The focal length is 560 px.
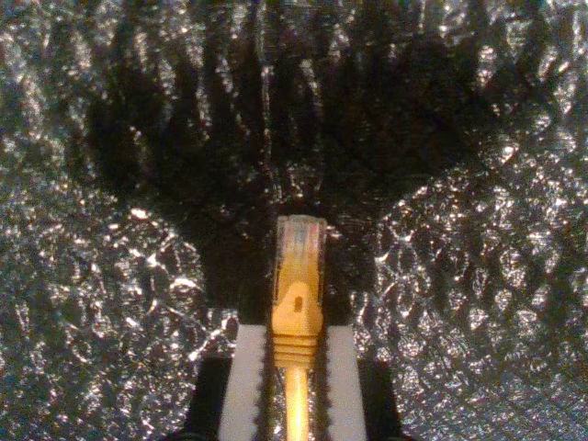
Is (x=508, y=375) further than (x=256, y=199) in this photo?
Yes

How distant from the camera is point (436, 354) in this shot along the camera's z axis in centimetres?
15.4

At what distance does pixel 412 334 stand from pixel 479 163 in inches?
2.01

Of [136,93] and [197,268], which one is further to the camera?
[197,268]

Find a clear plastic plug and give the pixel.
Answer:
(301,242)

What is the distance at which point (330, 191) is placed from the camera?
12.6 centimetres

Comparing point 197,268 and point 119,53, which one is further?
point 197,268

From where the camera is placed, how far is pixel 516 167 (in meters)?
0.13

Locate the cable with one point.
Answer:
(296,404)

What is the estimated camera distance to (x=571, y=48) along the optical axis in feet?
0.38

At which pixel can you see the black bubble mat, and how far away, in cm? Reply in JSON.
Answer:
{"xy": [479, 276], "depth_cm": 14.1}

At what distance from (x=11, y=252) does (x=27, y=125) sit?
0.103 feet

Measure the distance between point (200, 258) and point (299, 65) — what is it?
5.1 centimetres

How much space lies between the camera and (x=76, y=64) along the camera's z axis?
109 millimetres

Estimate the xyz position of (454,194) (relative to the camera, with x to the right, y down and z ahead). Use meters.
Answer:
(0.035, -0.006, 0.129)

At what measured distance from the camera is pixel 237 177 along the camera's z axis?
122mm

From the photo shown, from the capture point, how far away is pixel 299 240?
0.13 meters

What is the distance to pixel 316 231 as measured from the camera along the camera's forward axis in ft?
0.42

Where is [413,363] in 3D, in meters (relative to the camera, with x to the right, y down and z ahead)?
(0.031, 0.040, 0.155)

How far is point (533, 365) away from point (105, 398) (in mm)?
118
